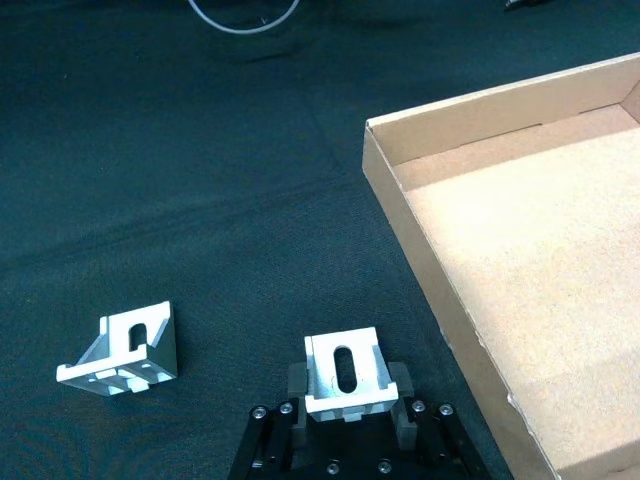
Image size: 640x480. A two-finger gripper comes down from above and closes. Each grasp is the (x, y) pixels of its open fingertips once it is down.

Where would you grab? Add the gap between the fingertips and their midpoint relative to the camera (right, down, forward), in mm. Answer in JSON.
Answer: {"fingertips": [[72, 360], [193, 329]], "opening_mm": 57, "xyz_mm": [-89, 50, 187]}

